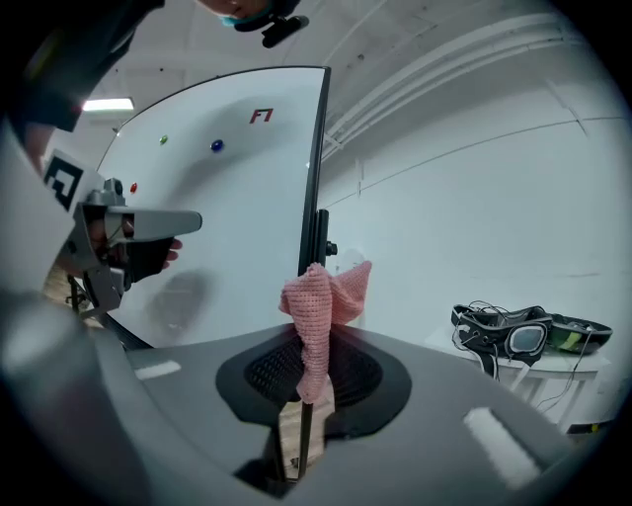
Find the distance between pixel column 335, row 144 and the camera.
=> 178 centimeters
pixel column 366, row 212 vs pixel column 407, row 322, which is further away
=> pixel column 366, row 212
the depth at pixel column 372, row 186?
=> 171 centimeters
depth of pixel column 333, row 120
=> 152 centimeters
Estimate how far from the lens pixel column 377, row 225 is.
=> 158 centimeters
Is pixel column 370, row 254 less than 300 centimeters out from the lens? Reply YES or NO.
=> YES
